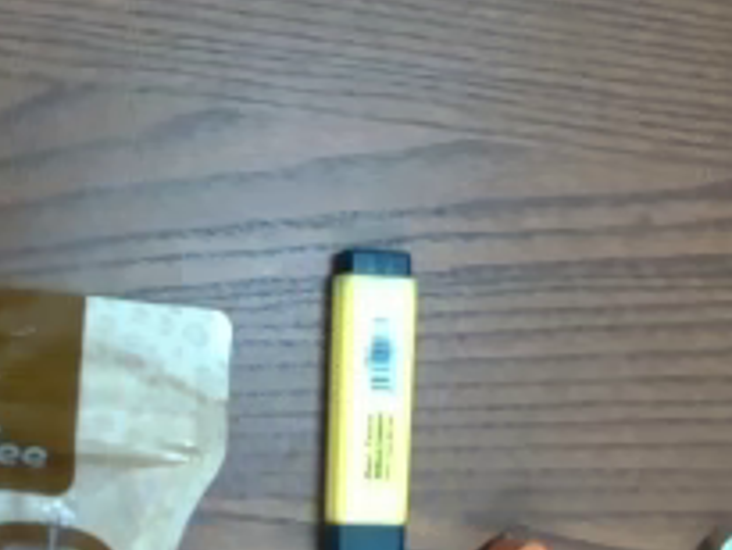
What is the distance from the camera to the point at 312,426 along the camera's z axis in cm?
36.0

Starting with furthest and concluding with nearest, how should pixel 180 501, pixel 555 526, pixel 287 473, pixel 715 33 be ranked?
pixel 715 33 → pixel 555 526 → pixel 287 473 → pixel 180 501

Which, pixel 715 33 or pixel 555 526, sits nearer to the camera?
pixel 555 526

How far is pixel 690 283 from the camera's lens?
399 mm

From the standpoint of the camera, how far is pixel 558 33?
1.288ft

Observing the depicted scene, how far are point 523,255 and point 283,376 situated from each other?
8.8 centimetres

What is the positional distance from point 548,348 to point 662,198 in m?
0.064

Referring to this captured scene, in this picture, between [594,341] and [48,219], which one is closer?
[48,219]

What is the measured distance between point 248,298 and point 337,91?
2.79 inches

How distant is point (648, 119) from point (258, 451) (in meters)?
0.169

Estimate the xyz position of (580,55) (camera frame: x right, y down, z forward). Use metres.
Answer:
(0.068, -0.070, 0.394)

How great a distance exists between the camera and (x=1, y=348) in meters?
0.327

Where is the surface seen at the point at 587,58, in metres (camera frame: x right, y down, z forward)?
(0.071, -0.069, 0.395)

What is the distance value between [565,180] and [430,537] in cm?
12.4

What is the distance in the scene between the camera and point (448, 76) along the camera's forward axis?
38.1 centimetres

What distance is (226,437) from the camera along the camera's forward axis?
352 mm

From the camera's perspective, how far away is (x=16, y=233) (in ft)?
1.113

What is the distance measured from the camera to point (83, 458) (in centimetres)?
31.8

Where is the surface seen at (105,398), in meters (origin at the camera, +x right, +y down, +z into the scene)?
(-0.076, 0.036, 0.331)

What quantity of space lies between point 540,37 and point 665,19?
45 mm

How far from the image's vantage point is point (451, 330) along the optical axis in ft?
1.230

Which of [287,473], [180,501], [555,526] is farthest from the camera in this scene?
[555,526]
